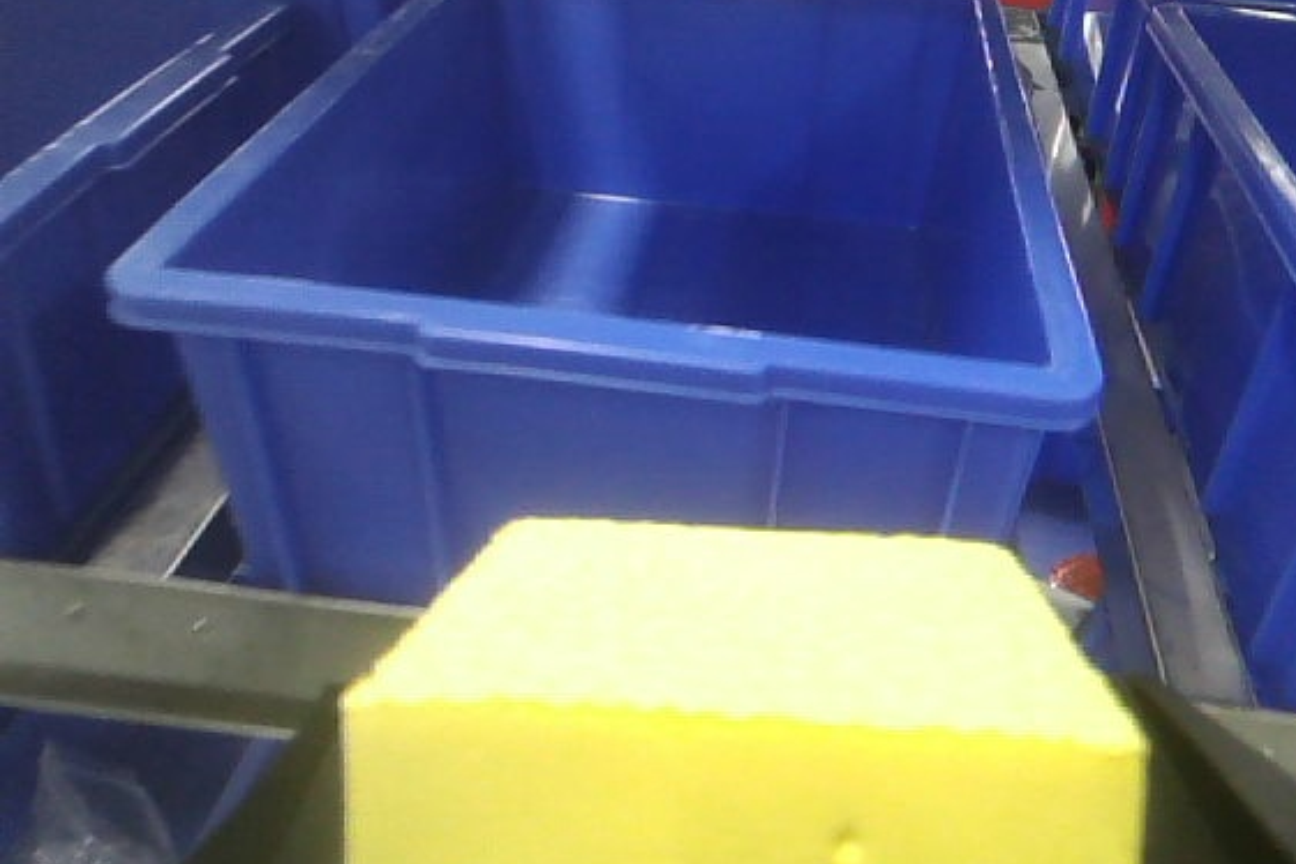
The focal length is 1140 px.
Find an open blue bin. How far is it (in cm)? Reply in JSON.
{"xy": [608, 354], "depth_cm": 40.4}
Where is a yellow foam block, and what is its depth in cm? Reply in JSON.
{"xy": [745, 742], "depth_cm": 7.6}
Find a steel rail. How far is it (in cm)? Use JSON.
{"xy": [137, 624], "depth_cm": 50.6}
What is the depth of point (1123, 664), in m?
0.542
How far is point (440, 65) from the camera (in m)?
0.691
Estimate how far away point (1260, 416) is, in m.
0.528
